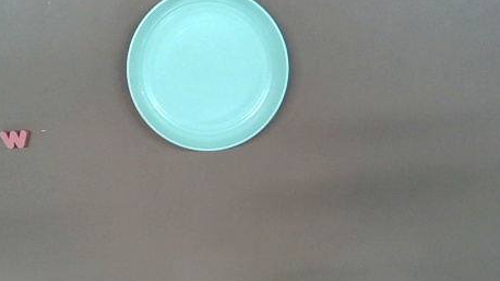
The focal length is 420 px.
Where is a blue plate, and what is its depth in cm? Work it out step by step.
Position in the image: (207, 65)
Edge pixels: (127, 68), (287, 68)
Apparent size = 287 - 127 = 160 px
Physical size ≈ 19.8 cm
Depth = focal length × physical size / apparent size = 420 × 19.8 / 160 = 52.0 cm
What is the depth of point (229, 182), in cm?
58.8
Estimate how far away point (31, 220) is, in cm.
60.5
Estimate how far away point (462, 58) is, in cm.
54.0
